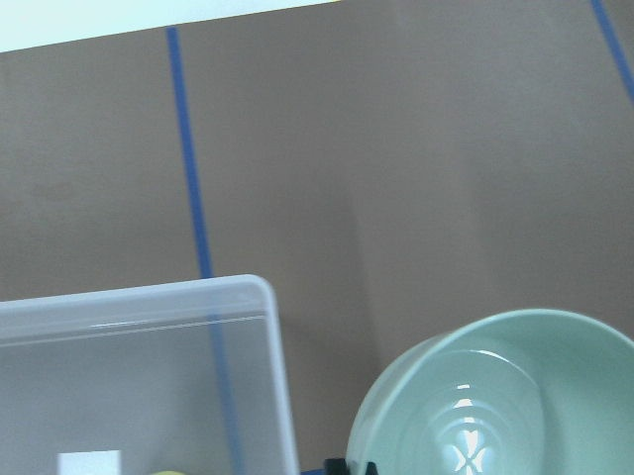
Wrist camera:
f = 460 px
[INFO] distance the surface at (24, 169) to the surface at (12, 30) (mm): 142
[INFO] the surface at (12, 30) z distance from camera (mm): 425
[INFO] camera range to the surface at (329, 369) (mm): 348
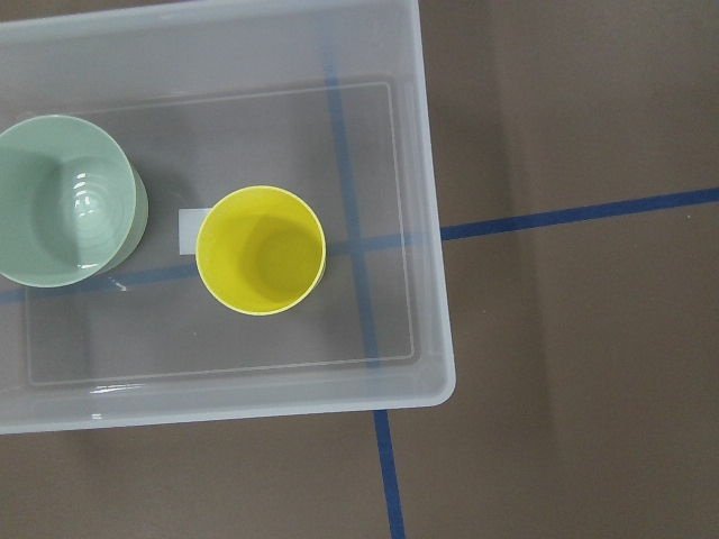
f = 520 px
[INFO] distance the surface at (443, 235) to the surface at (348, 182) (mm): 80
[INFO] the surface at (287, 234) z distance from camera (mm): 384
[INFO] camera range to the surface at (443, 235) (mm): 382
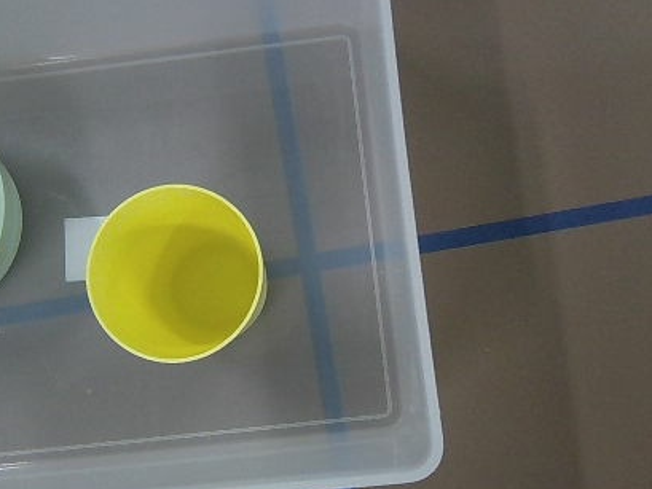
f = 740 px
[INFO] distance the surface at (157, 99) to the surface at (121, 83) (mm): 22
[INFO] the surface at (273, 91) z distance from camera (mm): 412
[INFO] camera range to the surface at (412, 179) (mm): 401
